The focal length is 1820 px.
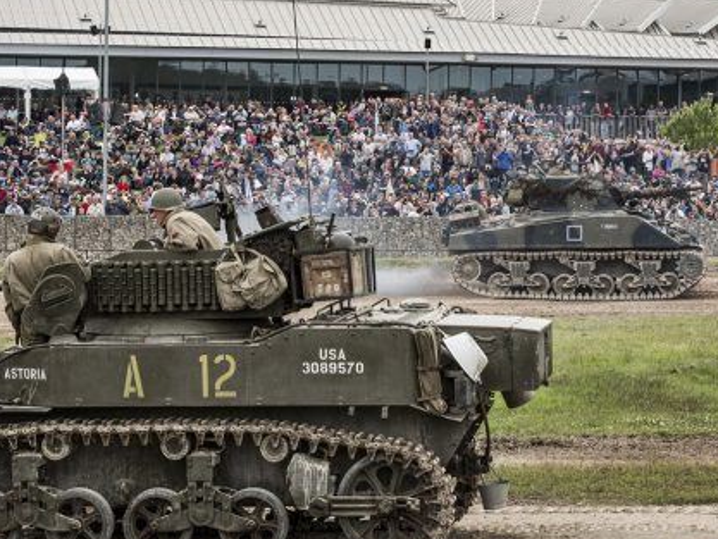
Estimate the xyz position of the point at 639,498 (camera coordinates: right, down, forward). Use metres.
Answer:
(2.56, 2.09, 16.52)

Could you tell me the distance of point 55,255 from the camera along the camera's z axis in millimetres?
14737

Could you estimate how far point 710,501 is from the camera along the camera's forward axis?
1630 cm

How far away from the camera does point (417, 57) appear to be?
63392 mm

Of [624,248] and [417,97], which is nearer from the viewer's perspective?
[624,248]

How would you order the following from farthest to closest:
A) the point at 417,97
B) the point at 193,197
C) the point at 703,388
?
the point at 417,97, the point at 193,197, the point at 703,388

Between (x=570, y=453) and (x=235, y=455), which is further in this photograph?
(x=570, y=453)

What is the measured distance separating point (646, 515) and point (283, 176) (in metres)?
30.9

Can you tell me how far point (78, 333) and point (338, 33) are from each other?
50.1 meters

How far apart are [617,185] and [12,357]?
25.9 m

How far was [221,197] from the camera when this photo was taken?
1482 centimetres

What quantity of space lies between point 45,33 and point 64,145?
1284cm

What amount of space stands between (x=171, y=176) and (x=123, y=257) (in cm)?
3234

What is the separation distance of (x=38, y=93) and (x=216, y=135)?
860cm

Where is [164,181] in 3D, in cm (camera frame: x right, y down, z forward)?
(-492, -223, 4626)

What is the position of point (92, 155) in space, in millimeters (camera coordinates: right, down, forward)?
(-7104, -3030, 48751)

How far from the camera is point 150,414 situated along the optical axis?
552 inches

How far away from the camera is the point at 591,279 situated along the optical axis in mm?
37180

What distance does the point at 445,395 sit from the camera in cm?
1412

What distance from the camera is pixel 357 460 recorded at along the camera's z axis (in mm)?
13773

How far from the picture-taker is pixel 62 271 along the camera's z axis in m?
14.4

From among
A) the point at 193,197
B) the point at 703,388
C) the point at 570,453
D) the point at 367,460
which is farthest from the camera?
the point at 193,197

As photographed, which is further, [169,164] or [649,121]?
[649,121]
